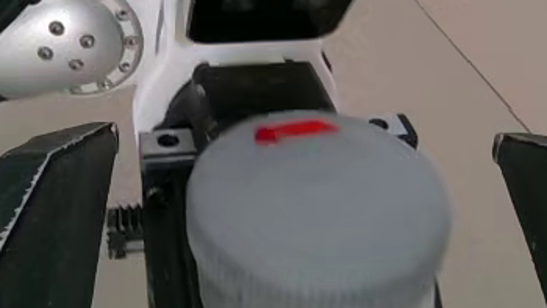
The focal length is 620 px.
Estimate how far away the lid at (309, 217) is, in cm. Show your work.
Real size: about 4.2 cm
Opposite edges: (188, 217), (449, 217)
Size in the image = 449 - 188 = 261 px
Distance from the camera = focal length * real size / size in the image = 620 * 4.2 / 261 = 10.0 cm
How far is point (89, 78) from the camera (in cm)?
24.7
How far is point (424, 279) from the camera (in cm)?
9.3
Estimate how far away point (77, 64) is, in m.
0.242
